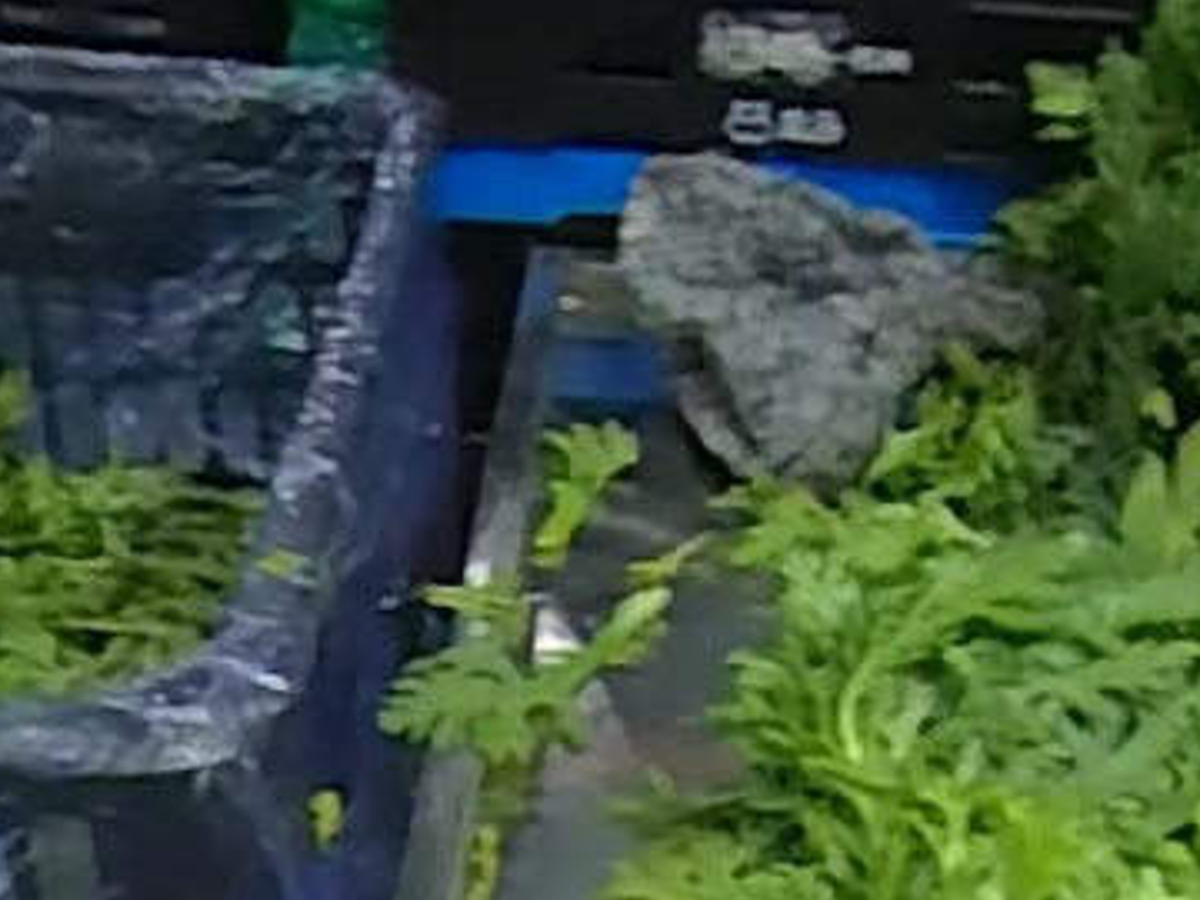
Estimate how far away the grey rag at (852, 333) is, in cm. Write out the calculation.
Opposite edges: (632, 301), (1045, 301)
Physical size ≈ 17.4 cm
Apparent size = 1045 − 632 = 413 px
Focal length ≈ 2030 px
Distance = focal length × physical size / apparent size = 2030 × 17.4 / 413 = 85.5 cm
